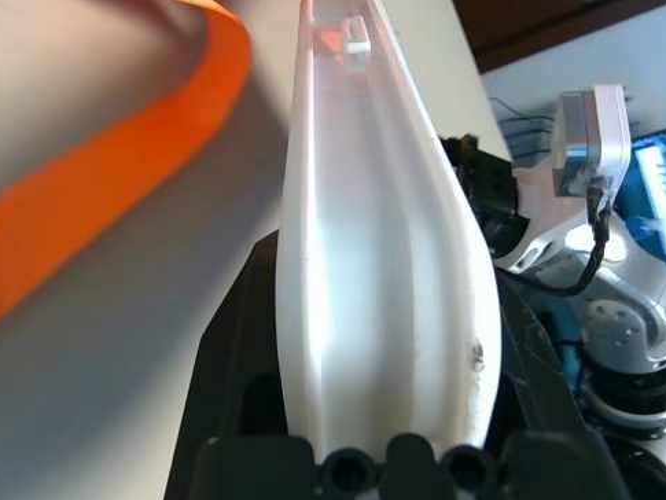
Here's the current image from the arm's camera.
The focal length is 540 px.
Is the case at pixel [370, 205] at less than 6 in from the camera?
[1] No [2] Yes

2

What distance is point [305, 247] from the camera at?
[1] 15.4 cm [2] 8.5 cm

2

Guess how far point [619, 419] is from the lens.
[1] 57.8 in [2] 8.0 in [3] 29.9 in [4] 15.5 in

4

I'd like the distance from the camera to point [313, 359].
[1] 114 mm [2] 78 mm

2

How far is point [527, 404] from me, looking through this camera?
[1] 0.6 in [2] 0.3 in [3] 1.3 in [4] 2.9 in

4

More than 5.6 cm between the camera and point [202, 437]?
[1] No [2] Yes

2

